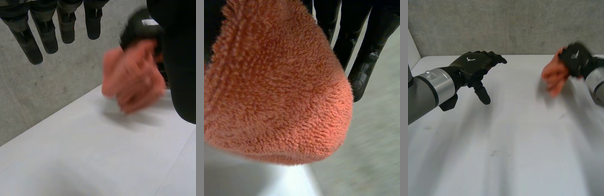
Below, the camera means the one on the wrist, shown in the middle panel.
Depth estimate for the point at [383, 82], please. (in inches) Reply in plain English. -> The distance between the lens and the point at [383, 82] is 18.8 inches.
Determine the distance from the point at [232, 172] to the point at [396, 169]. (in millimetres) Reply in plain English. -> A string stretched from the point at [232, 172] to the point at [396, 169] would measure 409 millimetres.
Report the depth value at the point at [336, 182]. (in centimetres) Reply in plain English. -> The point at [336, 182] is at a depth of 47.4 centimetres.
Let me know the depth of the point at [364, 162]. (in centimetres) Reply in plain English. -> The range from the camera to the point at [364, 162] is 45.7 centimetres.
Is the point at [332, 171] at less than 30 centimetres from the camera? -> Nope.
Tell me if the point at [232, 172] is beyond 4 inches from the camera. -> Yep.
